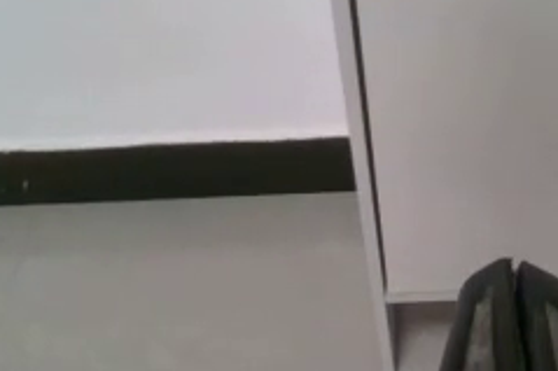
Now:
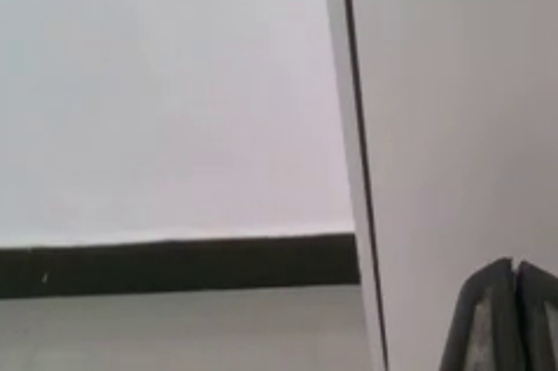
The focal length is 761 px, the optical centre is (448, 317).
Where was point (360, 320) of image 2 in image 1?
[357, 233]
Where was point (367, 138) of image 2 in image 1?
[361, 40]
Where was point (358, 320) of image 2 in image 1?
[355, 232]
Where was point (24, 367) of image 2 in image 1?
[8, 279]
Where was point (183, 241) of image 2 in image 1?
[167, 146]
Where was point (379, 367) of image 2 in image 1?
[377, 281]
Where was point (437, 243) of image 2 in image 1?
[438, 156]
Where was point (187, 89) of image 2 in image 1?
out of view
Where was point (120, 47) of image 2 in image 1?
out of view
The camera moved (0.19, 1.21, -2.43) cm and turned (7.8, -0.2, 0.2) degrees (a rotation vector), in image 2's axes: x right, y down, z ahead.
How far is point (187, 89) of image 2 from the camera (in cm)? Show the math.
Match in image 1: out of view, so can't triangulate
Depth by eye ≈ 58.5 cm
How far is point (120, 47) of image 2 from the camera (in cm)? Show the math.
Match in image 1: out of view, so can't triangulate
Depth by eye ≈ 56.0 cm
